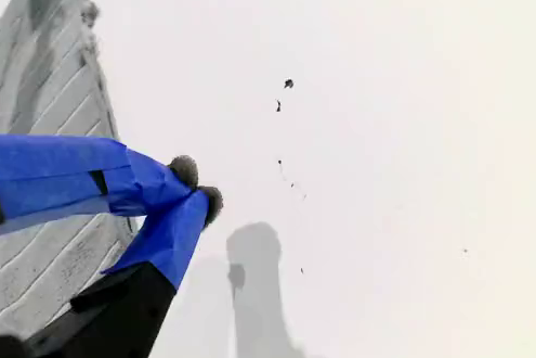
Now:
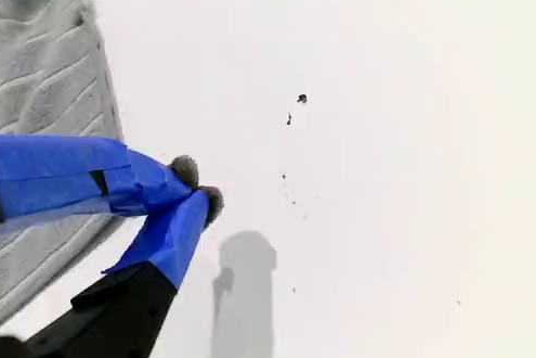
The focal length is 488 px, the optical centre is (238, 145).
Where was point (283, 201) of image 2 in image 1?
[282, 187]
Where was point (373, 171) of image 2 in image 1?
[364, 143]
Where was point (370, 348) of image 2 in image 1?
[384, 318]
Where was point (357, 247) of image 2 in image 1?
[359, 220]
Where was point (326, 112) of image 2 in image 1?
[312, 92]
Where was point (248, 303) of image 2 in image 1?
[260, 292]
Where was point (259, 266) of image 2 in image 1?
[267, 254]
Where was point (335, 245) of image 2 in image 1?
[337, 222]
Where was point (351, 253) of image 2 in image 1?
[353, 226]
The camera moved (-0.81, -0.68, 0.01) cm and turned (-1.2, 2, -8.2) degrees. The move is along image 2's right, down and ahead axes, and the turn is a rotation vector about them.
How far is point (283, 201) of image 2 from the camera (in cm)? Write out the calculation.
Same point in image 1: (282, 187)
Lens distortion: small
Without the rotation = (282, 187) rotated by (1.2, -2, 8.2) degrees = (259, 181)
Parallax in x = 259 - 283 = -24 px
Pixels from centre = 259 - 238 = 21 px
Depth = (focal length · move right - pixels from centre · move ahead) / parallax = (488 · (-0.81) - 21 · 0.01) / (-24) = (-395.28 - 0.21) / (-24) = -395.49 / (-24) = 16.5 cm
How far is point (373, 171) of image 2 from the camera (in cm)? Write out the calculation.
Same point in image 1: (364, 143)
Lens distortion: small
Without the rotation = (364, 143) rotated by (1.2, -2, 8.2) degrees = (346, 150)
Parallax in x = 346 - 373 = -27 px
Pixels from centre = 346 - 238 = 108 px
Depth = (focal length · move right - pixels from centre · move ahead) / parallax = (488 · (-0.81) - 108 · 0.01) / (-27) = (-395.28 - 1.08) / (-27) = -396.36 / (-27) = 14.7 cm
